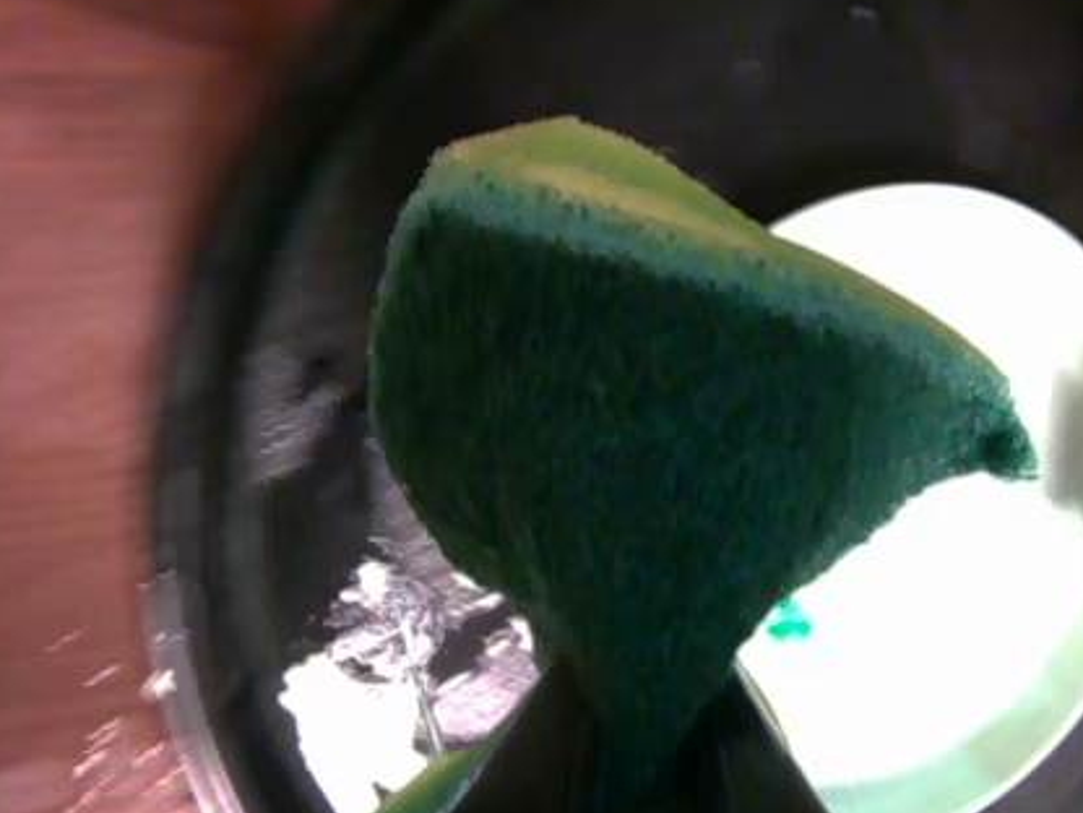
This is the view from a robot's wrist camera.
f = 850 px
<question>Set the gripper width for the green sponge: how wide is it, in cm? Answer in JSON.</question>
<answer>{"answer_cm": 4.7}</answer>
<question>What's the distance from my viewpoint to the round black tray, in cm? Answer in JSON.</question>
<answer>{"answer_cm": 24.8}</answer>
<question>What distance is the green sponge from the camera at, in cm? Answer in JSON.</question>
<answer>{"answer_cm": 7.6}</answer>
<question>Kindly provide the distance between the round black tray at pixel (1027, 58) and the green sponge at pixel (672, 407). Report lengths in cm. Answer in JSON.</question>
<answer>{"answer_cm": 22.7}</answer>
